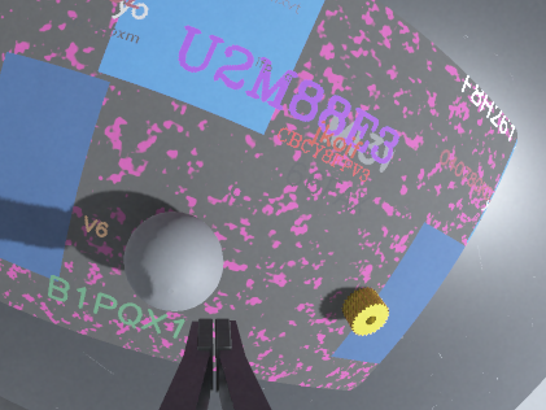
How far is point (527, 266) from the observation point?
0.29 meters

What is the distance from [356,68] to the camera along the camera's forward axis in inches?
6.62

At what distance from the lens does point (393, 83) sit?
0.578 feet

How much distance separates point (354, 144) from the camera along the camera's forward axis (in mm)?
184

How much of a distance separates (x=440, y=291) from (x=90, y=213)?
27.8 cm

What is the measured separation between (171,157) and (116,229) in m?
0.05

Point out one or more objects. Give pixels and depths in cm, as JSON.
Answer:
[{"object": "ball", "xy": [173, 261], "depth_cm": 13.4}, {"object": "gear", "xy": [365, 308], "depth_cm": 20.9}]

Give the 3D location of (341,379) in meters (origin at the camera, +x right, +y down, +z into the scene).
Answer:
(0.069, 0.159, 0.268)

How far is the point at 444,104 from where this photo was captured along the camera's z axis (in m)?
0.19

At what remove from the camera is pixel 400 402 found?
0.32 metres

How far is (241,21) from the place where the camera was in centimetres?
14.6

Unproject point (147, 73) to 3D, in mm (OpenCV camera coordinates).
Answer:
(-61, -67, 145)

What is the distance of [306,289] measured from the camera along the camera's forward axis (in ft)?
0.71

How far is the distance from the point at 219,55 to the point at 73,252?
0.469 feet

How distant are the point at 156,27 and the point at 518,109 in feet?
0.88
